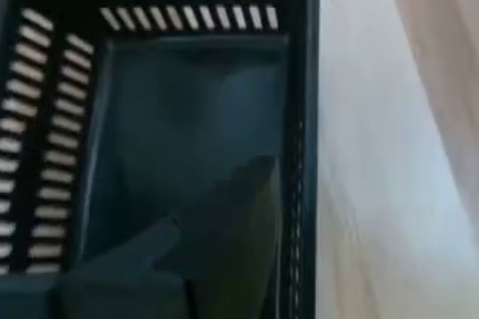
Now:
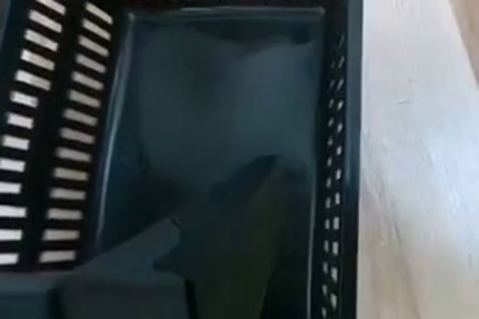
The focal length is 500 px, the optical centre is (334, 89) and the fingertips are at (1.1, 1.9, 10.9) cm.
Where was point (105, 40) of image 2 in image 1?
[86, 69]
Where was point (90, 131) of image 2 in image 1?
[72, 154]
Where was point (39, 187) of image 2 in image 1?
[26, 206]
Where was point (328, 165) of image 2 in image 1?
[293, 179]
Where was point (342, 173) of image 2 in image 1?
[302, 186]
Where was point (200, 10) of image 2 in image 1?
[175, 39]
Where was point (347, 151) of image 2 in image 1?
[306, 166]
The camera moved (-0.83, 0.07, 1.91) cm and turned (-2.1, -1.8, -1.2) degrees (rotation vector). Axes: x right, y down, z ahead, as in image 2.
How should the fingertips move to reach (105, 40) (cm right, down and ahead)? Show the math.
Match in image 1: (86, 69)
Lens distortion: small
Without the rotation = (86, 69) rotated by (2.1, 1.8, 1.2) degrees = (105, 46)
Parallax in y = 46 − 40 = 6 px, too small to triangulate
Estimated depth ≈ 19.5 cm
Right of the camera = (x − centre x) × depth / focal length = (105 − 334) × 19.5 / 500 = -8.9 cm
Down from the camera = (y − centre y) × depth / focal length = (40 − 89) × 19.5 / 500 = -1.9 cm
From the fingertips = (right, down, depth) − fingertips = (-8.9, -1.9, 19.5) − (1.1, 1.9, 10.9) = (-10.0, -3.8, 8.6) cm
Between the fingers? no
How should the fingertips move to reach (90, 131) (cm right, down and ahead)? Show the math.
Match in image 1: (72, 154)
Lens distortion: small
Without the rotation = (72, 154) rotated by (2.1, 1.8, 1.2) degrees = (92, 129)
Parallax in x = 92 − 90 = 2 px, too small to triangulate
Estimated depth ≈ 18.6 cm
Right of the camera = (x − centre x) × depth / focal length = (90 − 334) × 18.6 / 500 = -9.1 cm
Down from the camera = (y − centre y) × depth / focal length = (131 − 89) × 18.6 / 500 = 1.6 cm
From the fingertips = (right, down, depth) − fingertips = (-9.1, 1.6, 18.6) − (1.1, 1.9, 10.9) = (-10.2, -0.3, 7.7) cm
Between the fingers? no
